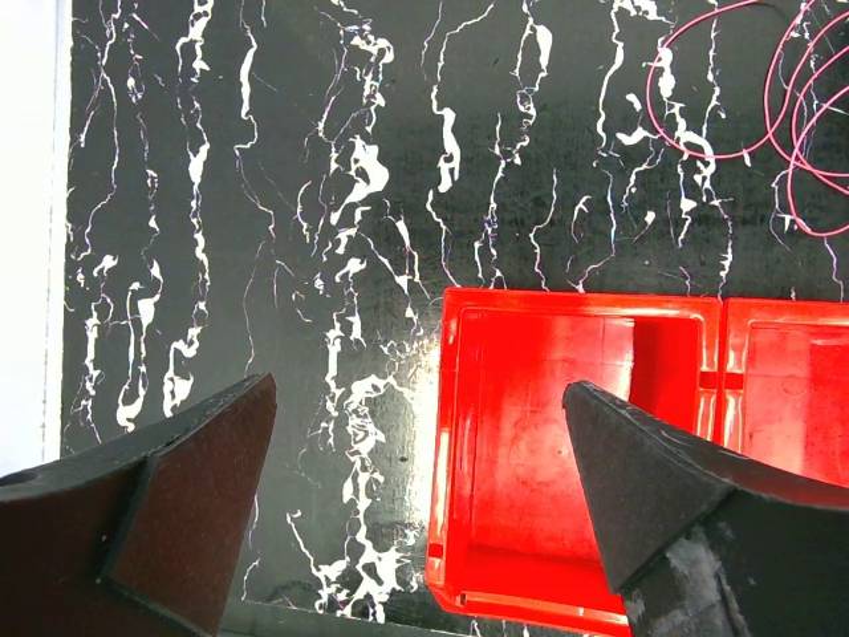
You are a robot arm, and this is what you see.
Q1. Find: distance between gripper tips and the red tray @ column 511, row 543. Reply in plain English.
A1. Straight-line range from the fingertips to the red tray @ column 511, row 543: 0.204 meters.

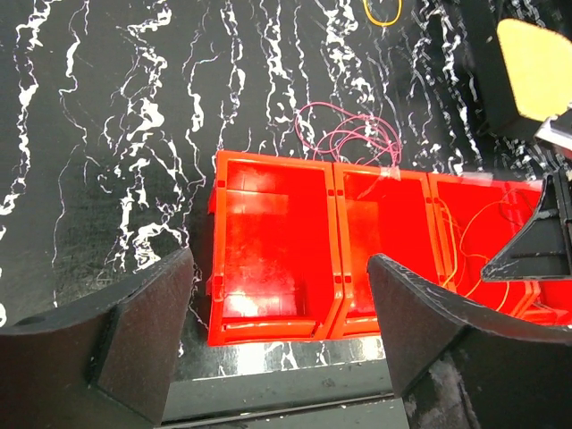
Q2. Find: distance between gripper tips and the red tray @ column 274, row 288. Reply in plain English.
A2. Straight-line range from the fingertips to the red tray @ column 274, row 288: 0.248 meters.

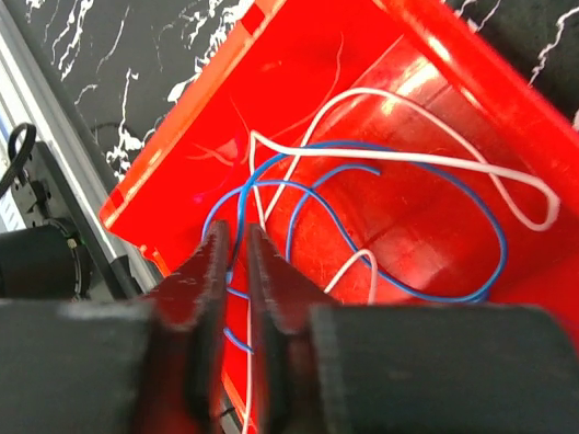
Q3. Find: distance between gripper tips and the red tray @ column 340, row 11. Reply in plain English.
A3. Straight-line range from the fingertips to the red tray @ column 340, row 11: 0.078 meters.

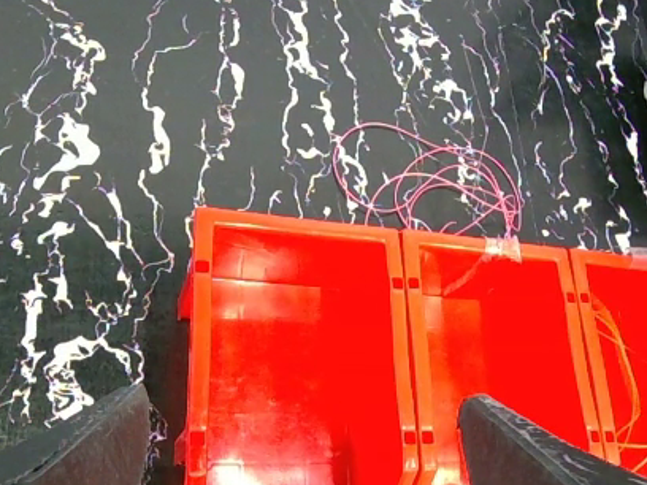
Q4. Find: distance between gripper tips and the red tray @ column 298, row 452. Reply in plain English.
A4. Straight-line range from the fingertips to the red tray @ column 298, row 452: 0.247 meters.

